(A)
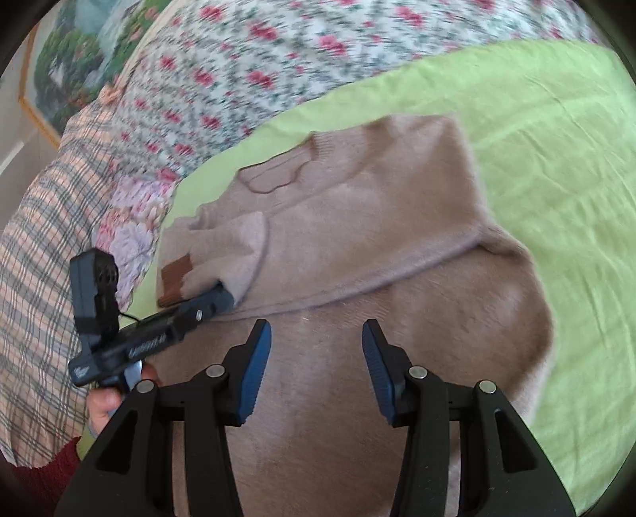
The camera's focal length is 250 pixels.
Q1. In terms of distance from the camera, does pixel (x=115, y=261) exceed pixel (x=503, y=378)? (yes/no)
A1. Yes

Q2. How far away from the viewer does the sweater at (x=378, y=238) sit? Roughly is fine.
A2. 205 mm

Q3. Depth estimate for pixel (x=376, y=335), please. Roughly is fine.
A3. 99 mm

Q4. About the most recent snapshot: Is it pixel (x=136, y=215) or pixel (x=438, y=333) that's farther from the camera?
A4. Pixel (x=136, y=215)

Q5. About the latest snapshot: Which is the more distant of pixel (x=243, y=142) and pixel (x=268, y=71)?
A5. Pixel (x=243, y=142)

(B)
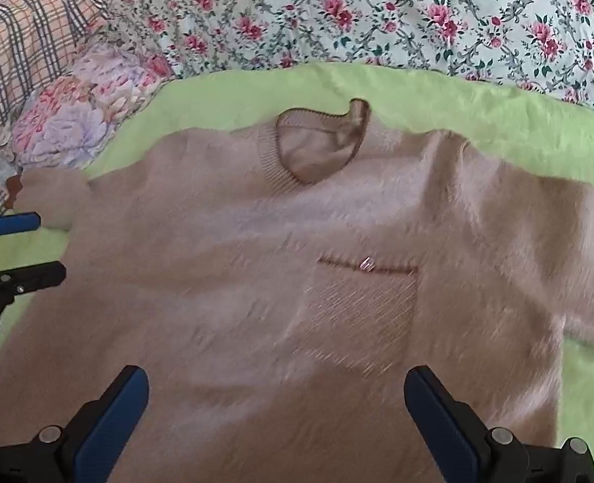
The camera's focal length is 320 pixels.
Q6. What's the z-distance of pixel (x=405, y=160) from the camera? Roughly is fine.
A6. 222 mm

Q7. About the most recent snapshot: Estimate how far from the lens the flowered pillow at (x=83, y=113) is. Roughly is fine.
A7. 491 mm

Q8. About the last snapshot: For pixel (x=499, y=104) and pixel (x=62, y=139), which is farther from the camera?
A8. Pixel (x=62, y=139)

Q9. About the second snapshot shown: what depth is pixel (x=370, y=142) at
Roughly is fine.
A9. 243 mm

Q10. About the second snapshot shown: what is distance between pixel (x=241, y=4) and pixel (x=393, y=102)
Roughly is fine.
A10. 364 mm

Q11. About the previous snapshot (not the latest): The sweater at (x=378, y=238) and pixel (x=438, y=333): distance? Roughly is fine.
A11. 96 mm

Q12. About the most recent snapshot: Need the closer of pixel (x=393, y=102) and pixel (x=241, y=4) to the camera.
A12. Pixel (x=393, y=102)

